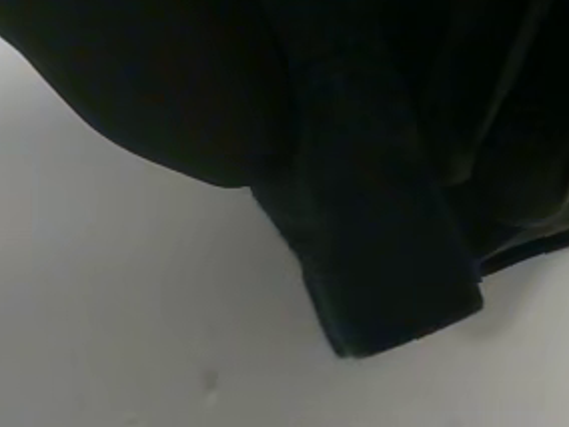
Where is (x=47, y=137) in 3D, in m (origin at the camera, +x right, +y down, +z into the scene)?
(-0.040, -0.013, 0.143)

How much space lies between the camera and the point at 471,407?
144mm

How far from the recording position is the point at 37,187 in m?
0.14

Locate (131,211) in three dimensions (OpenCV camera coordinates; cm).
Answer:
(-2.6, 0.0, 14.2)

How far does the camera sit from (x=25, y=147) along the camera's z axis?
0.14 meters

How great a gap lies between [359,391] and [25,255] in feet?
0.20

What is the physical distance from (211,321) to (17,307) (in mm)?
32

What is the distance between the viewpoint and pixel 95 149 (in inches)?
5.66

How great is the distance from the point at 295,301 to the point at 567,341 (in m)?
0.06

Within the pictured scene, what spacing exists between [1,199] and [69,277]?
1.7cm

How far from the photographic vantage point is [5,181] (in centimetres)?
14.1

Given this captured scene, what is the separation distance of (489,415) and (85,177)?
85mm

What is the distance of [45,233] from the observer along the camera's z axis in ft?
0.46

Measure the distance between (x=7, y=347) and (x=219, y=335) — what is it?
34 mm

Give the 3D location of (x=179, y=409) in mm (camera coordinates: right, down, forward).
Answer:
(-18, 33, 137)

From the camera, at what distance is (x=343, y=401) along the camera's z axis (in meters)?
0.14

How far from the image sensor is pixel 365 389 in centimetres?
14.1

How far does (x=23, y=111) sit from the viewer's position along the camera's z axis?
0.14 meters
